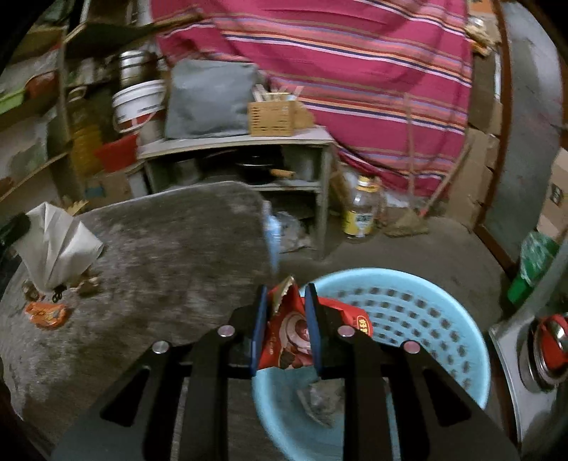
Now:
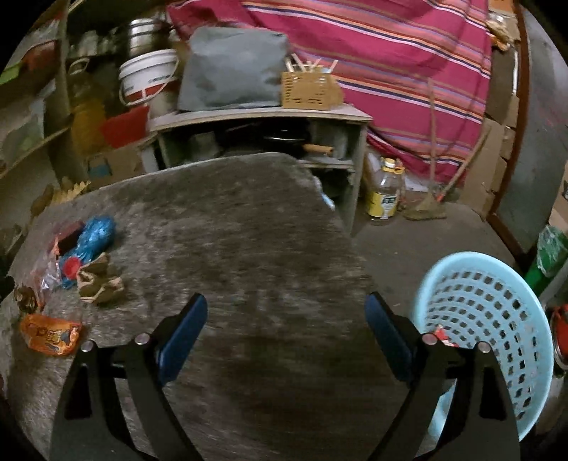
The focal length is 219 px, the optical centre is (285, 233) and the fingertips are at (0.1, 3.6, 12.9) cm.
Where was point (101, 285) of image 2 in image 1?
[82, 280]
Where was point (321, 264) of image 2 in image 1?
[219, 274]
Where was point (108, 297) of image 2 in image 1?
[87, 289]
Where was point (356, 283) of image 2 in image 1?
[237, 290]
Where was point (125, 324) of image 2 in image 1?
[95, 307]
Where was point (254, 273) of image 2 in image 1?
[175, 278]
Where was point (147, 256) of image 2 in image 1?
[116, 264]
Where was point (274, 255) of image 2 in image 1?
[190, 266]
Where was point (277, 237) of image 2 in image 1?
[197, 254]
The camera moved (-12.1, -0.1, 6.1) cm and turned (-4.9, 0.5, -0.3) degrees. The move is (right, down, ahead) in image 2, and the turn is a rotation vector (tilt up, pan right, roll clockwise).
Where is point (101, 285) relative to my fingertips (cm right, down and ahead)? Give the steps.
In image 1: (82, 280)
Lens distortion: too large to triangulate
Estimated depth ≈ 15.7 cm
Right of the camera ≈ -18.5 cm
Down from the camera ≈ 5.3 cm
Offset = (right, down, depth) − fingertips = (-18.5, 5.3, 15.7) − (0.1, 3.6, 12.9) = (-18.6, 1.7, 2.8) cm
Between the fingers? no
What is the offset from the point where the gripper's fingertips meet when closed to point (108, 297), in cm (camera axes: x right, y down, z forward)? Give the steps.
In image 1: (87, 289)
Lens distortion: too large to triangulate
Estimated depth ≈ 15.8 cm
Right of the camera ≈ -17.6 cm
Down from the camera ≈ 6.4 cm
Offset = (right, down, depth) − fingertips = (-17.6, 6.4, 15.8) − (0.1, 3.6, 12.9) = (-17.7, 2.8, 2.9) cm
Between the fingers? no
